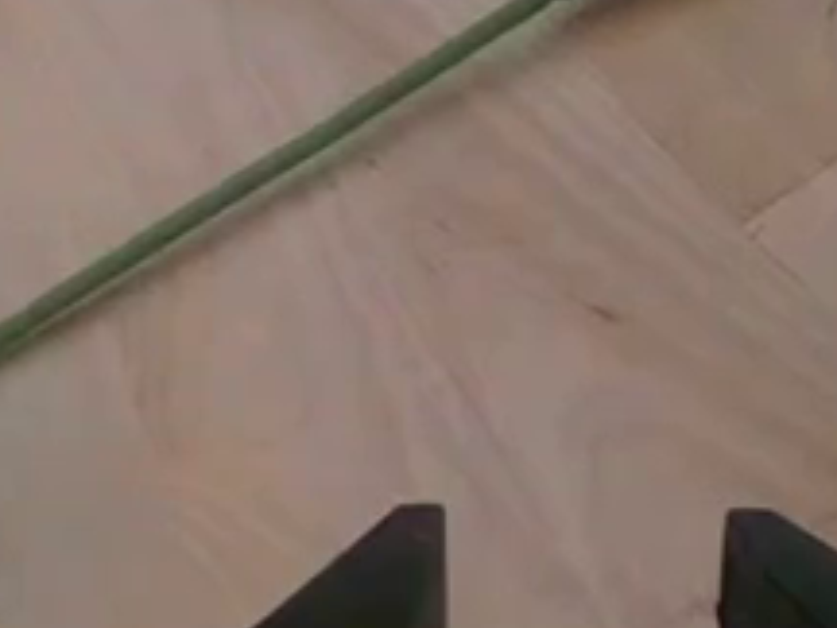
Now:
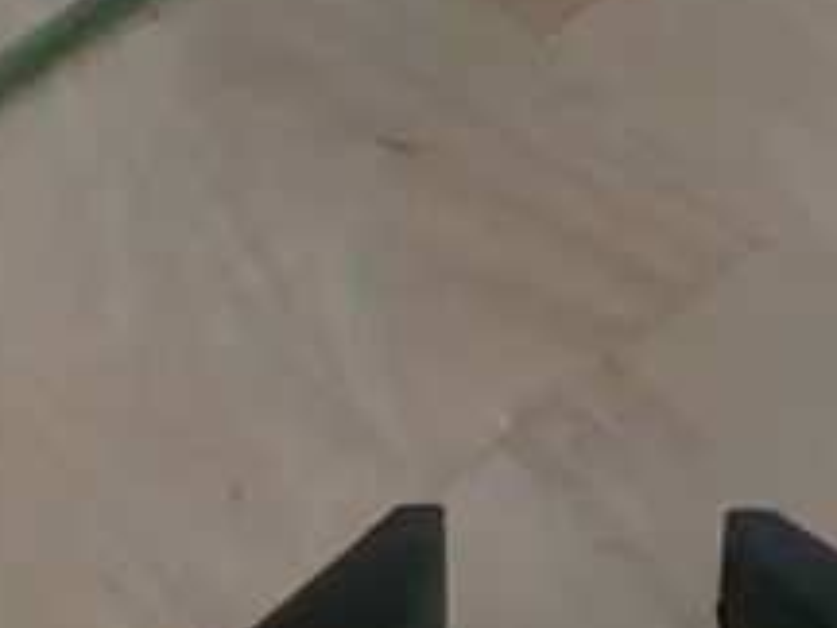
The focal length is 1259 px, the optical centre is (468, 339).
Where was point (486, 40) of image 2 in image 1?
[688, 220]
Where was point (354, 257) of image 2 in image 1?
[560, 415]
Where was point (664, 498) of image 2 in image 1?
out of view
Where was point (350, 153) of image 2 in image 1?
[557, 314]
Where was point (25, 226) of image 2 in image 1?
[245, 349]
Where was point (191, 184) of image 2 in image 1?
[405, 327]
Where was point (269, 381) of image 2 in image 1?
[478, 524]
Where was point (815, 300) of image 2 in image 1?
out of view
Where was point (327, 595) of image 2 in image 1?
on the gripper
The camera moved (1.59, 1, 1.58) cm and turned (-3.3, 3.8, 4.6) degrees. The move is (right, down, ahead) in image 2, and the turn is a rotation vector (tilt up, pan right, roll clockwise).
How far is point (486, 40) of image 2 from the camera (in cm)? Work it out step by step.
In image 1: (688, 220)
Lens distortion: small
With the camera's turn undone = (688, 220) rotated by (3.3, -3.8, -4.6) degrees = (591, 134)
Parallax in x = 591 - 486 = 105 px
Pixels from centre = 591 - 468 = 123 px
Depth = (focal length · move right - pixels from centre · move ahead) / parallax = (1259 · 1.59 - 123 · 1.58) / 105 = (2001.81 - 194.34) / 105 = 1807.47 / 105 = 17.2 cm
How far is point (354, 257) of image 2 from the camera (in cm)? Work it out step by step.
In image 1: (560, 415)
Lens distortion: small
With the camera's turn undone = (560, 415) rotated by (3.3, -3.8, -4.6) degrees = (479, 338)
Parallax in x = 479 - 354 = 125 px
Pixels from centre = 479 - 468 = 11 px
Depth = (focal length · move right - pixels from centre · move ahead) / parallax = (1259 · 1.59 - 11 · 1.58) / 125 = (2001.81 - 17.38) / 125 = 1984.43 / 125 = 15.9 cm
